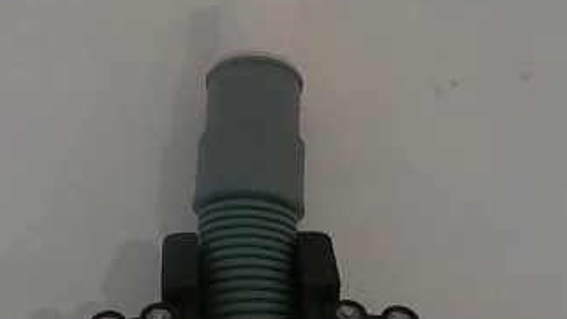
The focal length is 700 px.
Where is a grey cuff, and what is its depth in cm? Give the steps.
Position in the image: (250, 133)
Opposite edges: (201, 132), (301, 137)
Apparent size = sqrt((301 - 201)**2 + (137 - 132)**2) = 100 px
Actual size ~ 2.6 cm
Depth = focal length * actual size / apparent size = 700 * 2.6 / 100 = 18.2 cm
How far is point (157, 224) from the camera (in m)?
0.201
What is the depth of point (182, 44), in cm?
23.0
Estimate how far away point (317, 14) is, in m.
0.232
